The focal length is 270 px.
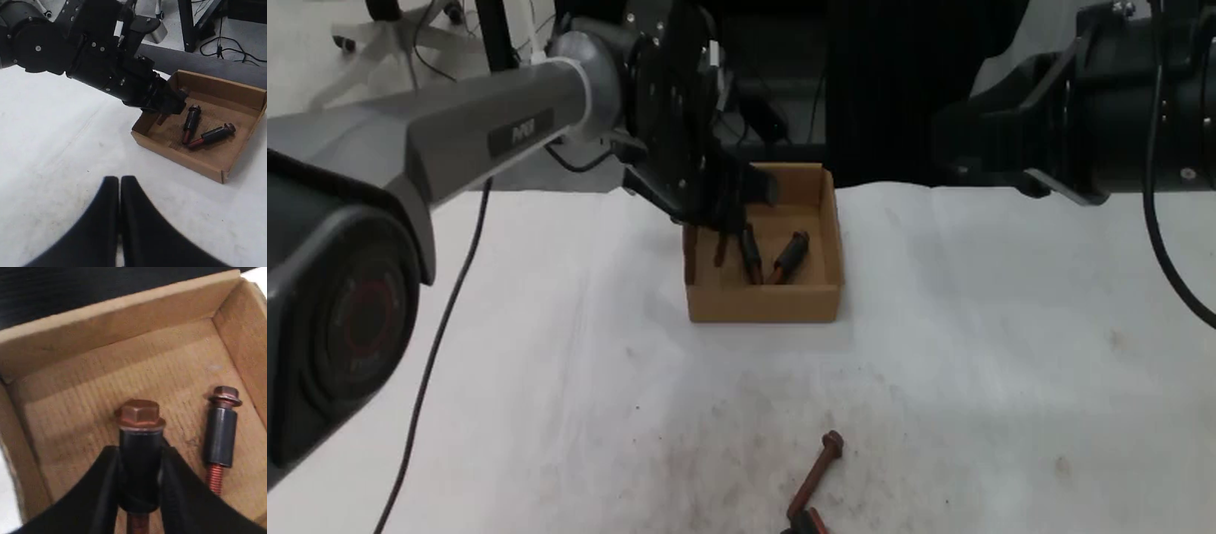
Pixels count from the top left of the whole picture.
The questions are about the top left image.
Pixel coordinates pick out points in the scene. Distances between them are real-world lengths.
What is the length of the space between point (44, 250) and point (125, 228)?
0.362m

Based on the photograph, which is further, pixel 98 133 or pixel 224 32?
pixel 224 32

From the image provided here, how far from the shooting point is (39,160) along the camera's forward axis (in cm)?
50.1

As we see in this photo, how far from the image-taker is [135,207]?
0.090 metres

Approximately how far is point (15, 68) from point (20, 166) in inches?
12.69

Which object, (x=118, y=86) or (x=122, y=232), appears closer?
(x=122, y=232)

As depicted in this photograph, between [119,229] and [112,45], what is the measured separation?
0.261m

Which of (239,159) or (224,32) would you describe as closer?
(239,159)

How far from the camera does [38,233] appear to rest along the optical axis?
1.381ft

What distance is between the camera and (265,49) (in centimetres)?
153.8

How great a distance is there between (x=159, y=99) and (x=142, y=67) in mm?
51

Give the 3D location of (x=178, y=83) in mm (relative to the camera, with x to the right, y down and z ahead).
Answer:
(83, -93, 505)

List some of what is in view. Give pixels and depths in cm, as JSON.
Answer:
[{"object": "box", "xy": [180, 153], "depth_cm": 39.3}]

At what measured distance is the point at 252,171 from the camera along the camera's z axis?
395 mm

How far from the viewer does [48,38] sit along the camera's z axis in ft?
0.949

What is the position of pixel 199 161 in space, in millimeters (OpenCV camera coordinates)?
(89, 38, 379)

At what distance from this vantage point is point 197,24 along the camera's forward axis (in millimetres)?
1691

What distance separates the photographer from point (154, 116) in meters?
0.477
